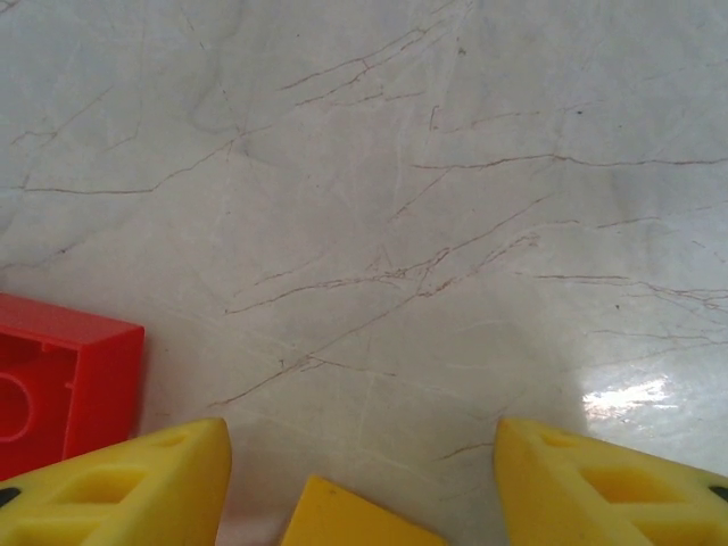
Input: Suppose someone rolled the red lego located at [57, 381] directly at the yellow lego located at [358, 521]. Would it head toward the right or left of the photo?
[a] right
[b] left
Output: [a] right
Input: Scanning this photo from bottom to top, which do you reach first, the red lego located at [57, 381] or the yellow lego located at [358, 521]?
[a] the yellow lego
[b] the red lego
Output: [a] the yellow lego
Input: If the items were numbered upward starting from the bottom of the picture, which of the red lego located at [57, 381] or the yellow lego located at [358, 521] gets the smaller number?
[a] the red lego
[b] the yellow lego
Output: [b] the yellow lego
